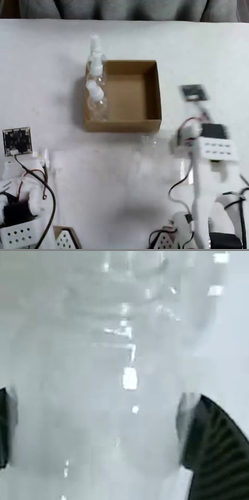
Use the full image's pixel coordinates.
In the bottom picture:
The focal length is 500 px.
The camera depth at point column 51, row 322 is 167 millimetres.
Point column 229, row 396 sits 175 millimetres from the camera.
The range from the camera to point column 178, row 276 is 163 millimetres.
Going straight from point column 241, row 281 to point column 51, row 322 covers 63 millimetres.
Point column 20, row 330 is at a depth of 168 millimetres.
Taking depth into account, point column 20, row 330 and point column 229, row 307 are 69 millimetres apart.
By my estimate, point column 229, row 307 is 165 millimetres from the camera.
